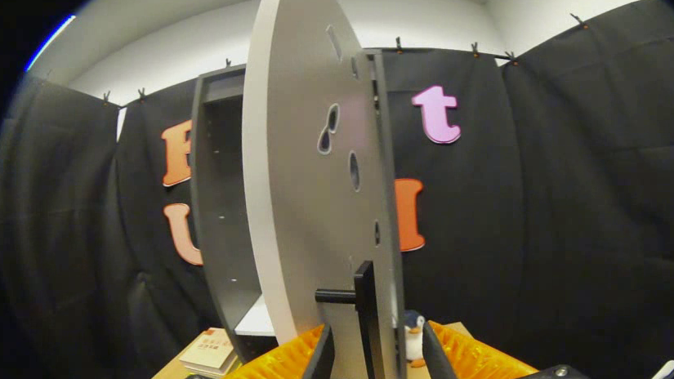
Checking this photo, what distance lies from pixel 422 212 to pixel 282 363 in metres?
0.938

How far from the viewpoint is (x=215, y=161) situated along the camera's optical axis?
533mm

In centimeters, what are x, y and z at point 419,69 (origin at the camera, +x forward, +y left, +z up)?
(98.5, -32.1, 58.7)

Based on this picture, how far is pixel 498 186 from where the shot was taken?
3.029ft

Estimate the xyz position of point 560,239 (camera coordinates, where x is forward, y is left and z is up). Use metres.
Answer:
(0.727, -0.824, -0.195)

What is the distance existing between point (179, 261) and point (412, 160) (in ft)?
3.393

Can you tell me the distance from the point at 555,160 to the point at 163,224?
156.5 cm

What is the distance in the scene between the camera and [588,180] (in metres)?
0.599

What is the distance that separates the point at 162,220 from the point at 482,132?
136.0 centimetres

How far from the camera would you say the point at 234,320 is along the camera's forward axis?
18.86 inches

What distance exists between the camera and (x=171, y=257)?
3.014ft

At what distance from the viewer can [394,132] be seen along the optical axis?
0.989 metres

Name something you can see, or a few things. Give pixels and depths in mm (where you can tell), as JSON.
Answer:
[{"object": "small penguin toy", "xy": [412, 332]}, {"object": "pale shelf", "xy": [254, 319], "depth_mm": 512}]

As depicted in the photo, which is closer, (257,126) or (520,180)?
(257,126)

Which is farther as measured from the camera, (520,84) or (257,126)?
(520,84)

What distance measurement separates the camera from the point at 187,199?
0.929 m

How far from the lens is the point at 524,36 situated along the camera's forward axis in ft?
2.749

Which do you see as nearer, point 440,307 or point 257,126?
point 257,126
